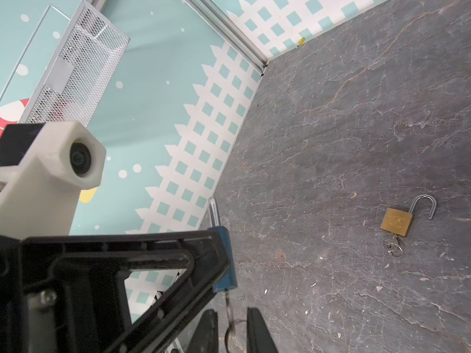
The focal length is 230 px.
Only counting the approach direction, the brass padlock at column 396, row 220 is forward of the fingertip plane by 15 centimeters.
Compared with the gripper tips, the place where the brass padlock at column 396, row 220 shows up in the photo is higher.
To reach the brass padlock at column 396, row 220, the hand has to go right.
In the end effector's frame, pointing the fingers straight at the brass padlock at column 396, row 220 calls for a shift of 18 centimeters to the right and 5 centimeters down.
